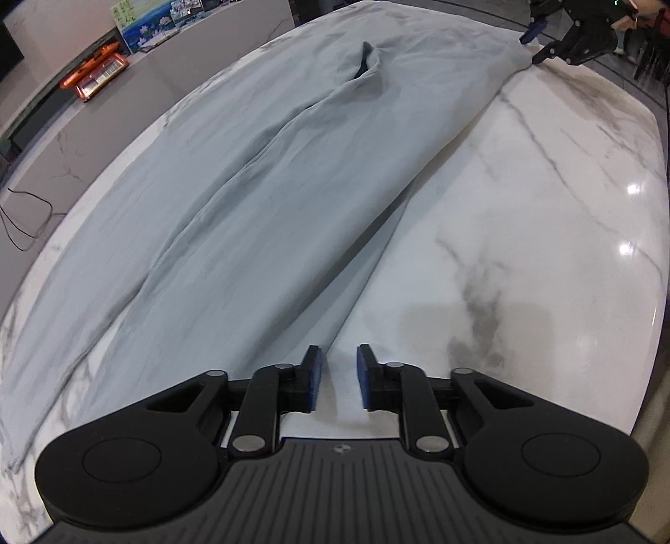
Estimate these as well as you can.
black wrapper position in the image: No black wrapper in this image.
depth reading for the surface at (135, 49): 0.88 metres.
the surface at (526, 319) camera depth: 0.16 metres.
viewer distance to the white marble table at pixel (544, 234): 0.18 metres.
